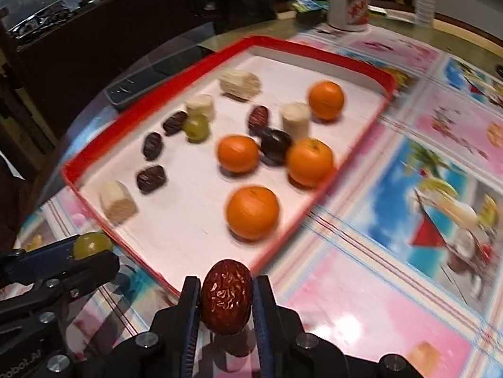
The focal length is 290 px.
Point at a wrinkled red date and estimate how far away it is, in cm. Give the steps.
Pixel: (226, 290)
Endpoints: (226, 259), (226, 335)
Apparent size = 335 - 259 = 76 px
Real size: about 3.0 cm
Distance = focal length * real size / apparent size = 290 * 3.0 / 76 = 11.4 cm
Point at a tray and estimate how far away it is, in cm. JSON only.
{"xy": [178, 232], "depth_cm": 21.2}
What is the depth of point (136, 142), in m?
0.285
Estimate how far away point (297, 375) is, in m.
0.065
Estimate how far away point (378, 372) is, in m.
0.061
